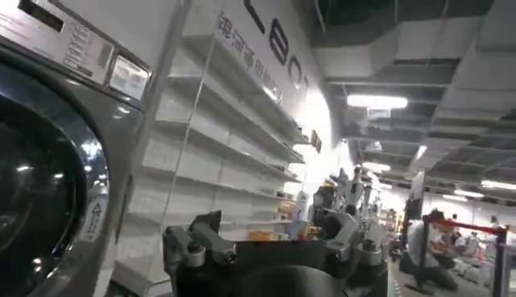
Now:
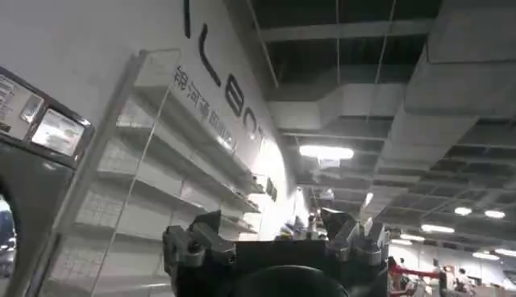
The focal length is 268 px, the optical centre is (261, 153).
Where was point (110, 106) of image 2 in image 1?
[162, 57]
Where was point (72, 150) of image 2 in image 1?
[140, 94]
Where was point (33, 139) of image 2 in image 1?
[110, 83]
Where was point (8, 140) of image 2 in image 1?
[91, 84]
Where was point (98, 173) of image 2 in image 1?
[156, 121]
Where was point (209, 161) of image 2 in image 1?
[255, 111]
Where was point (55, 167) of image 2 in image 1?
[129, 110]
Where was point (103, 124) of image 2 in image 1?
[158, 74]
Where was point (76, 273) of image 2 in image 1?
[147, 208]
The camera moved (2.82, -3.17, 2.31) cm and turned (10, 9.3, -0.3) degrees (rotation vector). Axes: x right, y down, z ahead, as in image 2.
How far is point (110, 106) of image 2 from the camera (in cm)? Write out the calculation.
Match in image 1: (162, 57)
Lens distortion: small
Without the rotation = (162, 57) rotated by (-10, -9.3, 0.3) degrees = (116, 101)
Shift in x = 116 − 110 = 6 px, too small to triangulate
Depth by eye ≈ 181.6 cm
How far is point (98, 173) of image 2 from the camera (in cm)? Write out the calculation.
Match in image 1: (156, 121)
Lens distortion: small
Without the rotation = (156, 121) rotated by (-10, -9.3, 0.3) degrees = (103, 167)
Shift in y = 167 − 173 = -6 px, too small to triangulate
Depth by eye ≈ 166.5 cm
